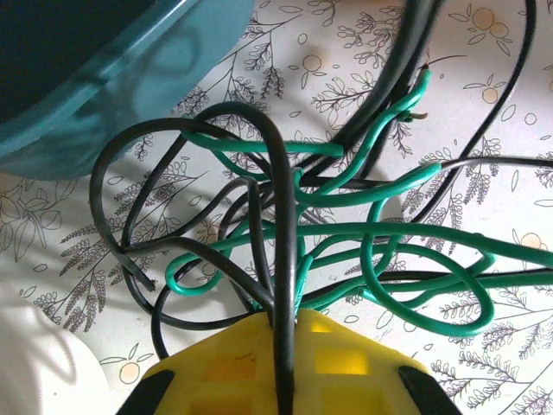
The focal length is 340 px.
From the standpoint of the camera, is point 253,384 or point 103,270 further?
point 103,270

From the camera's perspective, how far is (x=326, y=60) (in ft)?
0.535

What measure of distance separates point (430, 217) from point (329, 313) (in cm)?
6.3

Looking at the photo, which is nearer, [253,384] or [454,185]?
[253,384]

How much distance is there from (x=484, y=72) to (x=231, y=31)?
126mm

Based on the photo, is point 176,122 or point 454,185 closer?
point 176,122

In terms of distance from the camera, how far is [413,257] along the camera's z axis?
0.149 m

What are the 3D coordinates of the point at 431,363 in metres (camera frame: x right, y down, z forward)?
(0.065, 0.066, 0.142)

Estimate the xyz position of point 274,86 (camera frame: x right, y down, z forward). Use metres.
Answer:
(-0.002, -0.058, 0.160)

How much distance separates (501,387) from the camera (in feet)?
0.466

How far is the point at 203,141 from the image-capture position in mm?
96

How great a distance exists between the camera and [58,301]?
0.139 metres

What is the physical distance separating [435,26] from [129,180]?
0.166 meters

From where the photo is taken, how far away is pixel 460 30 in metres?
0.170

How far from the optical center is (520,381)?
0.469ft

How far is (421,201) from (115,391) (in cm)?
15.4

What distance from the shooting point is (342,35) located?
0.166m
